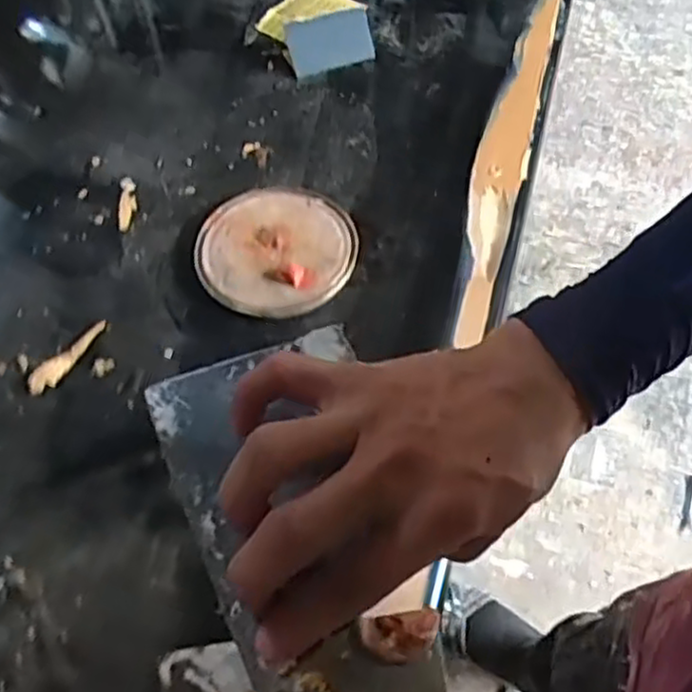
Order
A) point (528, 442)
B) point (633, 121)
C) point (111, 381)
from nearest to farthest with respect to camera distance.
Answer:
point (528, 442) < point (111, 381) < point (633, 121)

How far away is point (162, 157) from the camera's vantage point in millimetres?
791

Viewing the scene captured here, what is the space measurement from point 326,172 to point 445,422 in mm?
539

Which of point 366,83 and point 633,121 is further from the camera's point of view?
point 633,121

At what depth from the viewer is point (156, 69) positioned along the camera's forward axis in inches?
33.65

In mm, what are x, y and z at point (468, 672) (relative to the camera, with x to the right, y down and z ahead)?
(193, 510, 1184)

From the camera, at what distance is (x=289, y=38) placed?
855 millimetres

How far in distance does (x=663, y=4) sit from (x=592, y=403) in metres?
2.110

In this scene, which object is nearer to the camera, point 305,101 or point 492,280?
point 492,280

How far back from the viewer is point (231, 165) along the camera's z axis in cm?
80.1

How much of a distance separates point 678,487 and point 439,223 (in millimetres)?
871

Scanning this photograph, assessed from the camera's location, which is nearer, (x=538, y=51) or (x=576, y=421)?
(x=576, y=421)

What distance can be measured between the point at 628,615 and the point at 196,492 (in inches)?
18.16

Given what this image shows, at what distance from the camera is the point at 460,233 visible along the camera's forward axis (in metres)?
0.739

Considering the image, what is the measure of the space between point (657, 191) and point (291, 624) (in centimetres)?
166.0

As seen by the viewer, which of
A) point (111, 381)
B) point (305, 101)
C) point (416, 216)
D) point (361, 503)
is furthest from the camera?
point (305, 101)

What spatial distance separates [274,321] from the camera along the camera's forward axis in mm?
683

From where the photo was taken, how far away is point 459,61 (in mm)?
864

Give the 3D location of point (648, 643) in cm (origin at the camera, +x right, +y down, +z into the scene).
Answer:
(22.8, 22.3, 55.4)

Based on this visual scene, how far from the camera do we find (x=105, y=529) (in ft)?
1.918

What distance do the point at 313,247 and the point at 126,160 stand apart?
234 millimetres

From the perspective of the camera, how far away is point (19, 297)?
71.6 cm

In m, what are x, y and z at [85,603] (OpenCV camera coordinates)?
(-0.185, 0.182, 0.560)
